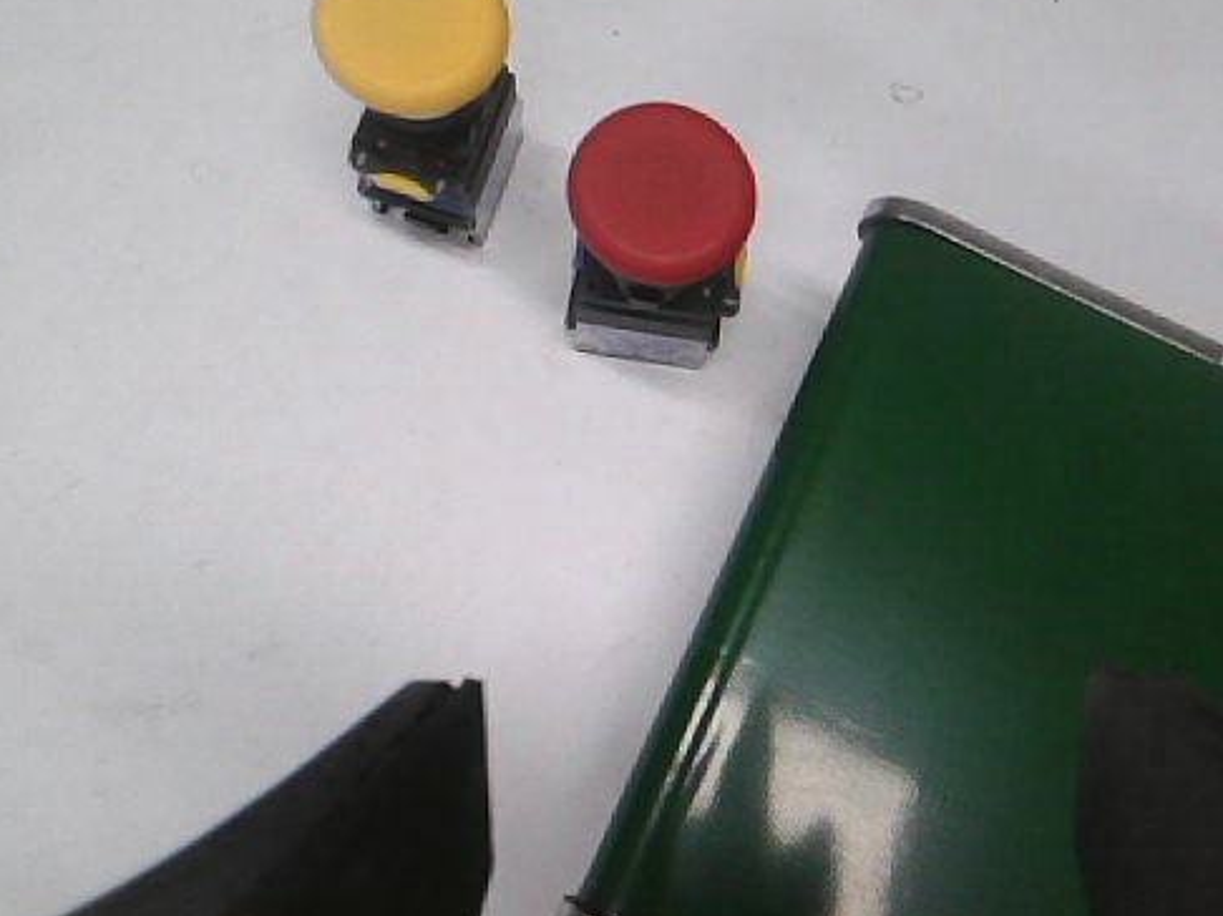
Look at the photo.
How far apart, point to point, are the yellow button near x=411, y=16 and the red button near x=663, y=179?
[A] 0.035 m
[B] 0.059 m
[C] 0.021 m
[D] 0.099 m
B
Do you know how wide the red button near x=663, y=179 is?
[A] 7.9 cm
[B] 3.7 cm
B
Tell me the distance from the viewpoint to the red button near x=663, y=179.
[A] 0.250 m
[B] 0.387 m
A
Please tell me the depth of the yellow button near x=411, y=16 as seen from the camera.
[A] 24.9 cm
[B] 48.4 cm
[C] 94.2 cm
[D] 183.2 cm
A
